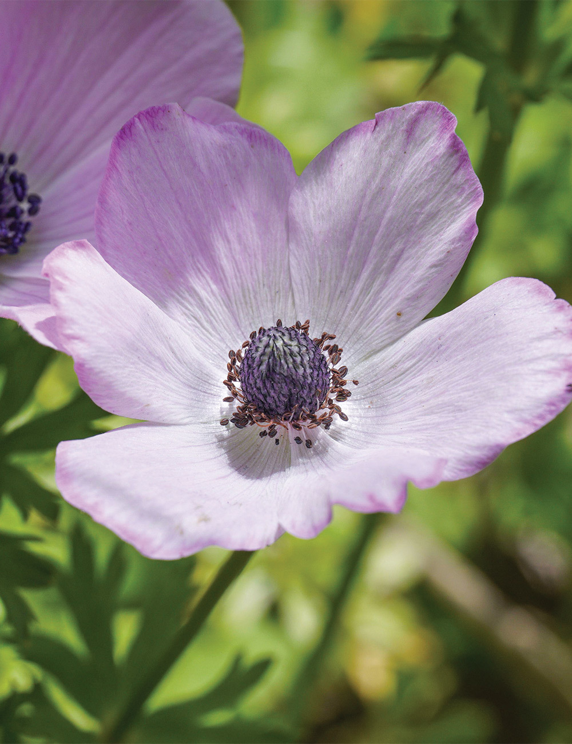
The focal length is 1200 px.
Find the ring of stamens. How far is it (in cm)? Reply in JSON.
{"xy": [299, 413], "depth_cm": 16.8}
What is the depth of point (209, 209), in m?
0.164
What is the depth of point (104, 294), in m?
0.149
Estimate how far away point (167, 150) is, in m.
0.158
